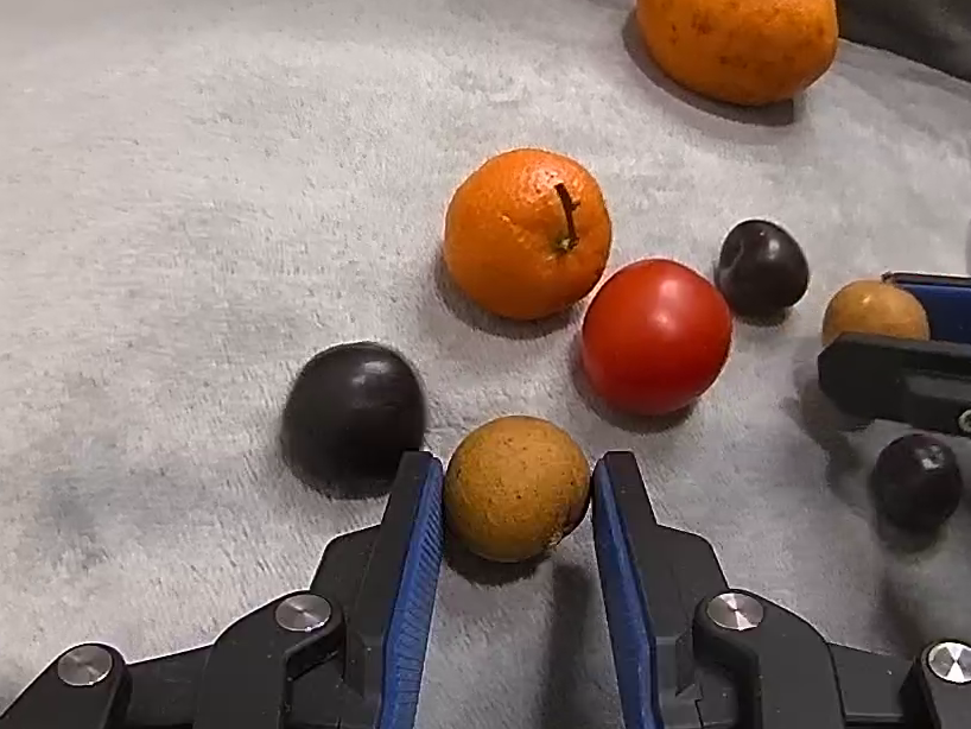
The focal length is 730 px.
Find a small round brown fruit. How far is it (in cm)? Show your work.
Pixel: (516, 489)
Edges: (517, 416), (517, 564)
Size in pixels = 564 − 416 = 148 px
Real size ≈ 2.5 cm
Depth = focal length × real size ÷ size in pixels = 730 × 2.5 ÷ 148 = 12.3 cm
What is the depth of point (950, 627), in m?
0.129
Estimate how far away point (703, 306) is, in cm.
14.4
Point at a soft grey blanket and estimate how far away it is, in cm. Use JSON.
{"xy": [59, 234], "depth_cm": 14.3}
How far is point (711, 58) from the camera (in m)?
0.222
